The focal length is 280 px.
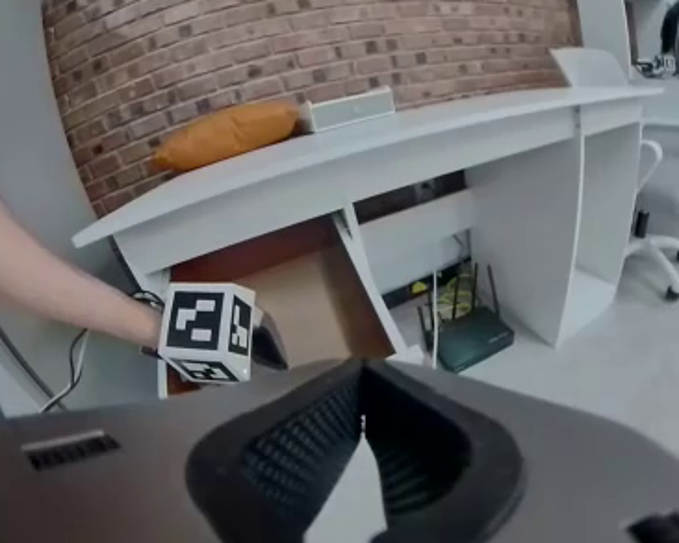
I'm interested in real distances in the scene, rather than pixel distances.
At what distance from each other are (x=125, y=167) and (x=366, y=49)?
0.84m

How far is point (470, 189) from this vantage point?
87.0cm

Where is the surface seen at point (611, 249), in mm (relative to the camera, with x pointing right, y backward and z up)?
(911, -694, 36)

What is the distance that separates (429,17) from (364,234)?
0.80 m

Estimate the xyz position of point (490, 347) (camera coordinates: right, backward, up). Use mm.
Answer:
(477, -827, -259)

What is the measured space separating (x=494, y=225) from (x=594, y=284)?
458mm

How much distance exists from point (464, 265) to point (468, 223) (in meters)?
0.25

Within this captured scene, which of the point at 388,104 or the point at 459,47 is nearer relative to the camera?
the point at 388,104

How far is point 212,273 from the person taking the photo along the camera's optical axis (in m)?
0.51

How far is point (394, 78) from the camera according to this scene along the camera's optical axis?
2.525 ft

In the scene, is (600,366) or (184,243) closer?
(184,243)

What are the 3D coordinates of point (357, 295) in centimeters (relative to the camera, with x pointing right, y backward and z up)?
(2.9, -47.6, -4.1)

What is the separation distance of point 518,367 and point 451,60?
108.8 cm

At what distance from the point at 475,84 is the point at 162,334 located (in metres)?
1.18

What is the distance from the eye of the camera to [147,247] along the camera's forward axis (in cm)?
33.3

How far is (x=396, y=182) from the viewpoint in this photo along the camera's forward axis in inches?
14.19

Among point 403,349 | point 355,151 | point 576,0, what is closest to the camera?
point 355,151

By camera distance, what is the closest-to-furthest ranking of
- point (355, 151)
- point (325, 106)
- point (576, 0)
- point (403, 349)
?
point (355, 151)
point (403, 349)
point (325, 106)
point (576, 0)

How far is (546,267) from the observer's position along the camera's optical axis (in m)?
0.68

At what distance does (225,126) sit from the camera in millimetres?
603

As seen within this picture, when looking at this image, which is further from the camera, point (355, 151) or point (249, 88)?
point (249, 88)

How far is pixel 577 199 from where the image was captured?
0.48 m

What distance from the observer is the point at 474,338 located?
0.86m
